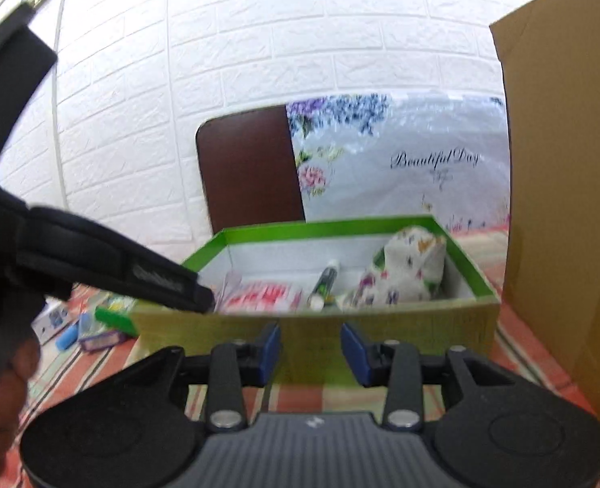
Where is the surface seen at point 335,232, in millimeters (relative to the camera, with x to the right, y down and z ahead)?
(44, -14, 368)

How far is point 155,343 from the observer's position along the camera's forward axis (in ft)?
0.704

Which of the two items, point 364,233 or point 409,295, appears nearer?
point 409,295

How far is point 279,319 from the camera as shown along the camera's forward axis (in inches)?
7.02

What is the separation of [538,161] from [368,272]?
0.185 meters

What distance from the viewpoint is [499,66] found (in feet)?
1.355

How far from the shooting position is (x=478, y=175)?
18.00 inches

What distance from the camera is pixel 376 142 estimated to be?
1.498 ft

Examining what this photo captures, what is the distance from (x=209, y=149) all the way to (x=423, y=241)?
1.299 feet

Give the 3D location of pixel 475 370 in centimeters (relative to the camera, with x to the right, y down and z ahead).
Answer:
(5.3, 3.8, 7.4)

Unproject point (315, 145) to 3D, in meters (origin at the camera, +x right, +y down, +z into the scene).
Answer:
(0.023, -0.157, 0.462)

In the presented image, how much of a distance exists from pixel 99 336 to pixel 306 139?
40.2 centimetres

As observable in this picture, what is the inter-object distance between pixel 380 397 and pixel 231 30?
576 millimetres

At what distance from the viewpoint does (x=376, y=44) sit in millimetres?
428

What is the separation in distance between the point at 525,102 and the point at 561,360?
204 millimetres

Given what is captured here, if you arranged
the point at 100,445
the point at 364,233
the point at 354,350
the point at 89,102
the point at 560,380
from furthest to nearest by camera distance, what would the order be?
the point at 89,102 → the point at 364,233 → the point at 560,380 → the point at 354,350 → the point at 100,445

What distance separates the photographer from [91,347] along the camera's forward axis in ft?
0.853

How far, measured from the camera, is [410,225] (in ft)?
1.128

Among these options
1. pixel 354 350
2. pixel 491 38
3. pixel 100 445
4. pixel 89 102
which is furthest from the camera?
pixel 89 102

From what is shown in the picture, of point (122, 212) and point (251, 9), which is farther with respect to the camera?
point (122, 212)

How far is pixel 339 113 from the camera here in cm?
44.8

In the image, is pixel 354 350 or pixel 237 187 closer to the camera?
pixel 354 350

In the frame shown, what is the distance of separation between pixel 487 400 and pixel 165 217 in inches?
22.63
